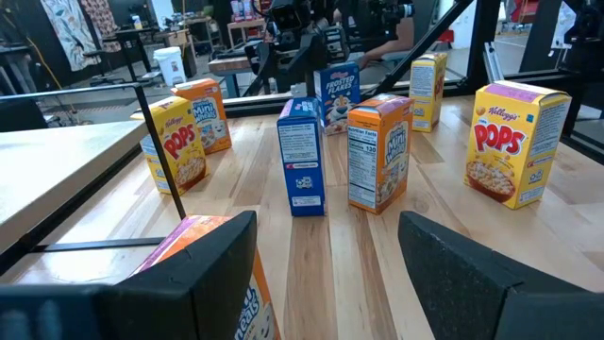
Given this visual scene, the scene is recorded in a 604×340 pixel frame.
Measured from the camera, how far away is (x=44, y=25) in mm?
3735

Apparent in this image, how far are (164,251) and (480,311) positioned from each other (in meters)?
0.14

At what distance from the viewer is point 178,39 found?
16.555 ft

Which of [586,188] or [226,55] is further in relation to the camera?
[226,55]

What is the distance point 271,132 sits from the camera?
2.080ft

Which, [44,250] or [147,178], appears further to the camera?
[147,178]

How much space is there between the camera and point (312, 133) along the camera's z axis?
1.037 ft

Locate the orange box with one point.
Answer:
(191, 231)

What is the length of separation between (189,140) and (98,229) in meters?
0.17

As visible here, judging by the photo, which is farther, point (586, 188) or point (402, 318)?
point (586, 188)

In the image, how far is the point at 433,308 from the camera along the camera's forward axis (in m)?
0.08

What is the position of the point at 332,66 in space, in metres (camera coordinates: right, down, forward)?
(0.050, -0.185, 0.531)

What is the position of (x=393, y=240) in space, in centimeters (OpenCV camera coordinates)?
(9.3, 7.1, 32.0)

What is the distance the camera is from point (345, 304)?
0.26m

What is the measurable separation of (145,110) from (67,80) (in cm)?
496.4

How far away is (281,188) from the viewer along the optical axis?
1.428 feet

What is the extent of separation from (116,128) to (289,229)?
0.20 metres

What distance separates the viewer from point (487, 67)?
2.141ft
